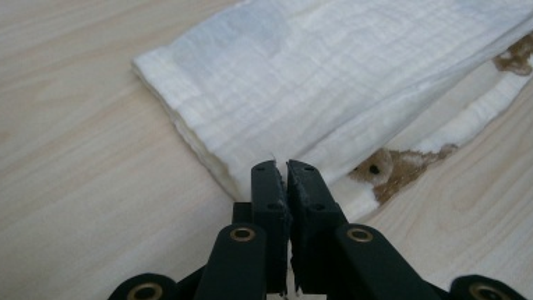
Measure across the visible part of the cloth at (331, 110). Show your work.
Real size ≈ 19.0 cm
Edge pixels: (168, 110), (503, 110)
Apparent size = 503 − 168 = 335 px
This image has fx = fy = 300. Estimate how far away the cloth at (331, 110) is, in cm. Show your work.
Depth = focal length × real size ÷ apparent size = 300 × 19.0 ÷ 335 = 17.0 cm
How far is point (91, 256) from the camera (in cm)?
12.8
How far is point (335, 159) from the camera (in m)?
0.14
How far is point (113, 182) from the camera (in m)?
0.14
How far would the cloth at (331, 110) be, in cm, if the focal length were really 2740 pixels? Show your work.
Depth = focal length × real size ÷ apparent size = 2740 × 19.0 ÷ 335 = 155.4 cm
